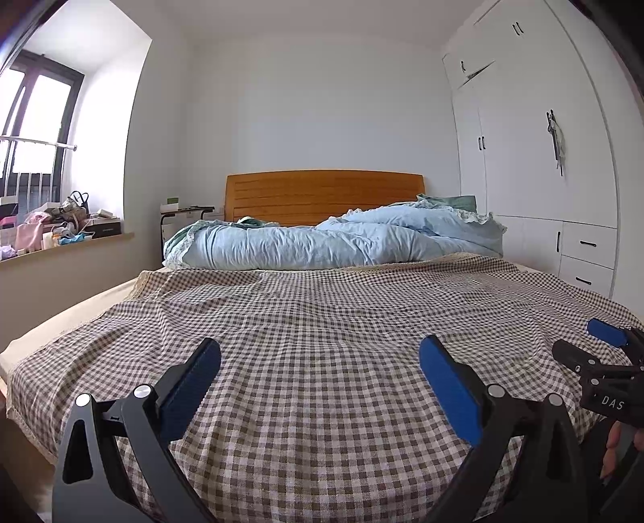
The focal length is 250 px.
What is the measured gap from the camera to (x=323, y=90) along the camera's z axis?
6.106 ft

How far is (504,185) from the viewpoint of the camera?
141.1 centimetres

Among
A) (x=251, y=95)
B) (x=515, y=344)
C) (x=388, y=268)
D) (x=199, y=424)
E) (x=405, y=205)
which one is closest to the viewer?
(x=199, y=424)

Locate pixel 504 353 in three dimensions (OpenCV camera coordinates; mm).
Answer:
(285, 128, 287)

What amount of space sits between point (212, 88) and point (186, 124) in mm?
445

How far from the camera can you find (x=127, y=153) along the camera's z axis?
49.05 inches

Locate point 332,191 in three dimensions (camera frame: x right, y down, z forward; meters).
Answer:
(0.116, -0.665, 2.008)

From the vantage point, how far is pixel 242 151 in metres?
1.962

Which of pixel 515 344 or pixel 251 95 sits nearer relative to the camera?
pixel 515 344

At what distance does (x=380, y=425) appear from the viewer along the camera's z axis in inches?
7.67

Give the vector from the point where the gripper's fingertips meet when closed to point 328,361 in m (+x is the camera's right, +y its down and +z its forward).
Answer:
(0.012, 0.078, 0.163)

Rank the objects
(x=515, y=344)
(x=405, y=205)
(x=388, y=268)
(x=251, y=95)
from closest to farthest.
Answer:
(x=515, y=344)
(x=388, y=268)
(x=405, y=205)
(x=251, y=95)

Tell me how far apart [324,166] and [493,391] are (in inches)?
85.47

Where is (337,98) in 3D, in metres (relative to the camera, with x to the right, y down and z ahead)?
(0.168, -1.580, 1.882)

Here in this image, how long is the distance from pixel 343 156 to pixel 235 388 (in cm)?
211.5

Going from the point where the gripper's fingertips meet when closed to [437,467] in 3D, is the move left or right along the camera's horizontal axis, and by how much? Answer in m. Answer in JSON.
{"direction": "right", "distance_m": 0.097}

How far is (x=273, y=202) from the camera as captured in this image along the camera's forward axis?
199.5cm

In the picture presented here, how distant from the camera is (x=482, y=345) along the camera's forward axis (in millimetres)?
336

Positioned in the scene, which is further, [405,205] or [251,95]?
[251,95]

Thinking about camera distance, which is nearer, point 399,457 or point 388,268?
point 399,457

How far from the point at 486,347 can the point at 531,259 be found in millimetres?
1468

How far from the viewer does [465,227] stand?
86.3cm

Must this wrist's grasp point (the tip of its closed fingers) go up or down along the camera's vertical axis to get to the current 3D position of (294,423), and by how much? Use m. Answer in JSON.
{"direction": "down", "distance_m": 0.106}

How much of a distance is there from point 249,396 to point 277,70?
2.615m

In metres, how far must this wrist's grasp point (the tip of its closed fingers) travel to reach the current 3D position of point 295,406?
0.137

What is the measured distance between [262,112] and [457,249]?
2.012 metres

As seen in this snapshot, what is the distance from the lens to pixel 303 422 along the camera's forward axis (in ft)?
0.656
